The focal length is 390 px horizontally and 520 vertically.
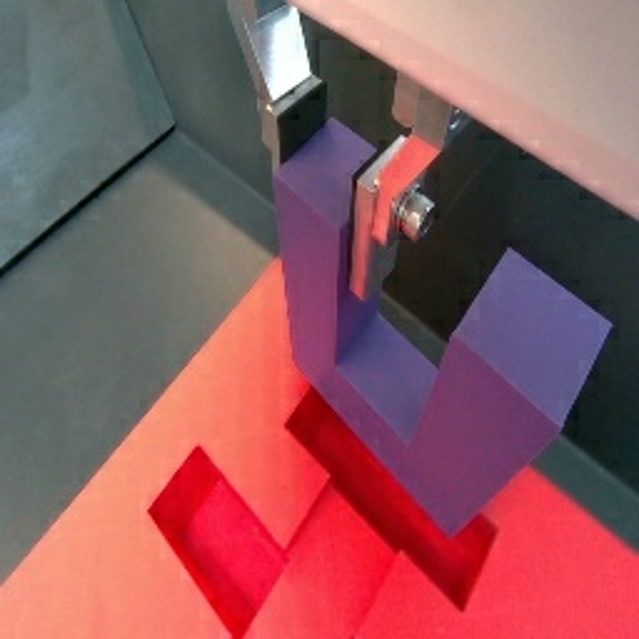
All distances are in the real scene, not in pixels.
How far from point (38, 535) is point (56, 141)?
0.858 feet

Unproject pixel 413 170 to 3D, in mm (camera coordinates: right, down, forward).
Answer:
(28, -31, 108)

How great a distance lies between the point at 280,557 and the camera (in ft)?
0.716

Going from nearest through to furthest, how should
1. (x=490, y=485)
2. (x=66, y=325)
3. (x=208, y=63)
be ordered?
(x=490, y=485), (x=66, y=325), (x=208, y=63)

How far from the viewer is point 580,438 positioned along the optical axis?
241 millimetres

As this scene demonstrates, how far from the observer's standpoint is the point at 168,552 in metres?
0.182

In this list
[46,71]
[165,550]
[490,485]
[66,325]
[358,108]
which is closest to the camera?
[490,485]

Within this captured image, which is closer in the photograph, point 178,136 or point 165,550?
point 165,550

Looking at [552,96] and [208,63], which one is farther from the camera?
[208,63]

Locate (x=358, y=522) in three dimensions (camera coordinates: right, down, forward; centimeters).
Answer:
(2.2, 7.5, 19.0)

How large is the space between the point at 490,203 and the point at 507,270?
0.383 ft

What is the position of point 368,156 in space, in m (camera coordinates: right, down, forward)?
(0.020, -0.043, 0.137)

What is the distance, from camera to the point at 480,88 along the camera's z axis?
0.068 m

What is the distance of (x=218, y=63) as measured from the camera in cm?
31.8

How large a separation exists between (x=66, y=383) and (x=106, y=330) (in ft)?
0.130

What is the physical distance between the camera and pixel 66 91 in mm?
361

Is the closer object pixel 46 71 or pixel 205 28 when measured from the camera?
pixel 205 28

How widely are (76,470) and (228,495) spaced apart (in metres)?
0.108

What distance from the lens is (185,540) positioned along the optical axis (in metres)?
0.224

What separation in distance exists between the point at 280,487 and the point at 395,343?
77 mm

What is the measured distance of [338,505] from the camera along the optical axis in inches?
7.64

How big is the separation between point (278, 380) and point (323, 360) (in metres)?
0.040

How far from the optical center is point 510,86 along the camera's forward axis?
64 mm
